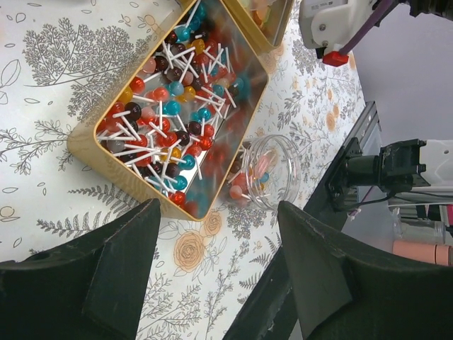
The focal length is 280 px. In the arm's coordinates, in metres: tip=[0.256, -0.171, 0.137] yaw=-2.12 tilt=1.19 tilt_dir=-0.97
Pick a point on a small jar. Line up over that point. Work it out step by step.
Small jar: pixel (263, 178)
Going straight down, the gripper lands at: (117, 206)
Error right in the image ~ 0.169 m
Error up in the image ~ 0.034 m
Image right, in the arm's axes = (cos(yaw), sin(yaw)) = (cos(-2.12), sin(-2.12)) = (-0.522, -0.853)
Image up, in the arm's axes = (-sin(yaw), cos(yaw)) = (0.853, -0.522)
Move = error right * image right + error up * image up = 0.169 * (-0.522, -0.853) + 0.034 * (0.853, -0.522) = (-0.059, -0.162) m
Goal = tip + move = (0.256, -0.171) + (-0.059, -0.162) = (0.197, -0.333) m
Length of the move = sqrt((-0.059)**2 + (-0.162)**2) = 0.172 m
Lined up to begin with (within 0.02 m)? 0.172 >= 0.02, so no
